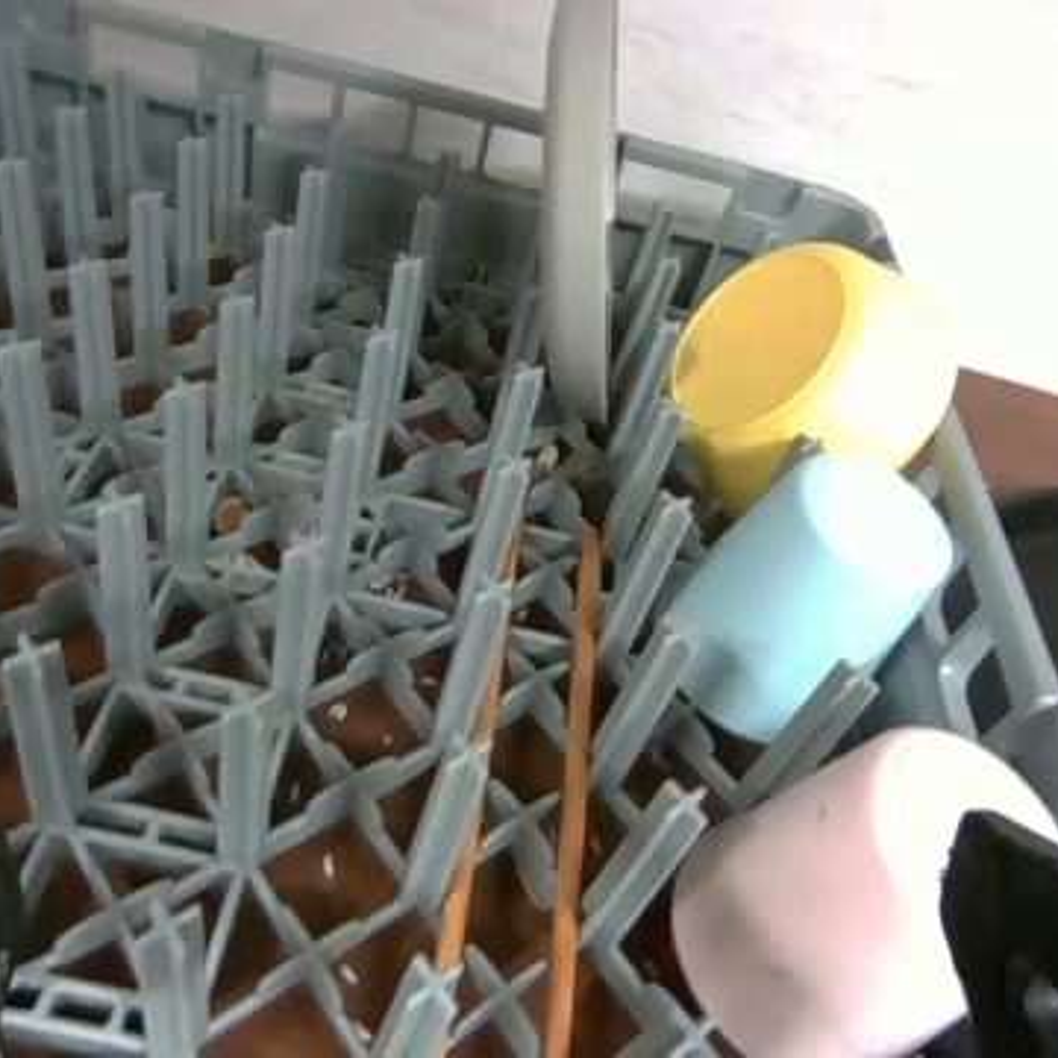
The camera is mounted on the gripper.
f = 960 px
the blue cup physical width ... 0.06 metres
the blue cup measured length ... 0.10 metres
